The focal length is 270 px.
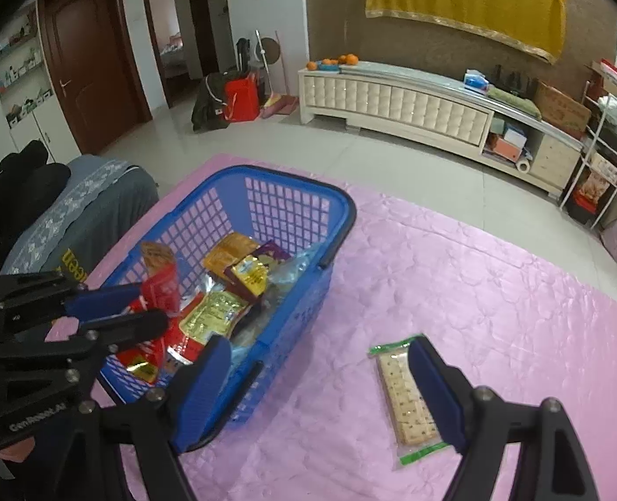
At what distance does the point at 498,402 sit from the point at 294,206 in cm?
25.6

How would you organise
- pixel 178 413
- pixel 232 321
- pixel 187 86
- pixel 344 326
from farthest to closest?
pixel 187 86 → pixel 344 326 → pixel 232 321 → pixel 178 413

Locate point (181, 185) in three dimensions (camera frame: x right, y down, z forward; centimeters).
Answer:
(-26.0, -13.7, 50.0)

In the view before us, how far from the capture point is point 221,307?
0.883 ft

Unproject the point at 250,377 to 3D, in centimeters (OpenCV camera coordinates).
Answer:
(-3.5, 7.5, 14.5)

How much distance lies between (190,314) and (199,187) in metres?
0.137

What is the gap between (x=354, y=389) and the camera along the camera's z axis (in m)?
0.242

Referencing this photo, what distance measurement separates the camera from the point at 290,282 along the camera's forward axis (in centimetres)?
23.3

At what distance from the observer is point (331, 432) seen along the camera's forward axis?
21.4cm

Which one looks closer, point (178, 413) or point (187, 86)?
point (178, 413)

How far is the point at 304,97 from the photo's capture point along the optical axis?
1459mm

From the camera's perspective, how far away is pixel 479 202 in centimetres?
103.9

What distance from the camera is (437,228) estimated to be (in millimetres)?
376

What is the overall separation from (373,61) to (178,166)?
1.380 metres

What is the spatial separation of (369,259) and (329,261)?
0.161m

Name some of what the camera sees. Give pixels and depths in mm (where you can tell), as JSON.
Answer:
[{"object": "pink cloth", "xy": [493, 298], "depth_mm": 292}, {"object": "blue mesh basket", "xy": [300, 320]}, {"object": "purple chip bag", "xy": [252, 276], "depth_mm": 278}, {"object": "cracker pack", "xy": [405, 403], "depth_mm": 216}, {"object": "red snack pouch", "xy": [160, 289], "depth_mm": 132}, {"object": "grey cushioned seat", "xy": [76, 201]}]

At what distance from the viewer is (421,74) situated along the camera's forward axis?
1.164m

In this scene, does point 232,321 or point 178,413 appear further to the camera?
point 232,321
